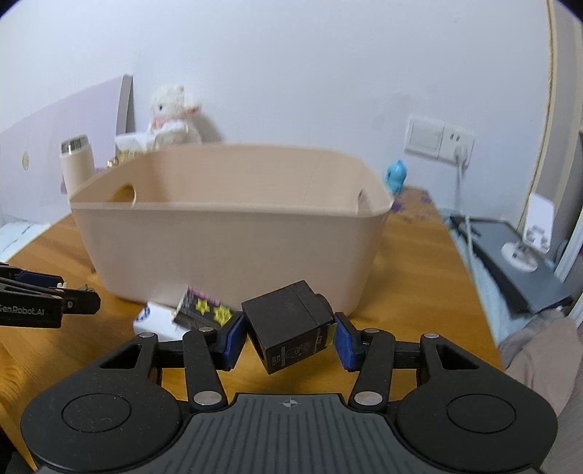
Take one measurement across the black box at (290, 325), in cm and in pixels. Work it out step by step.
Actual size: about 3.6 cm
Opposite edges: (275, 290), (305, 358)
Apparent size = sqrt((305 - 275)^2 + (358 - 290)^2) = 74 px
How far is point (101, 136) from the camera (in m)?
0.637
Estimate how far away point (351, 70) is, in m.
0.501
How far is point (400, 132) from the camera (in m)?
0.552
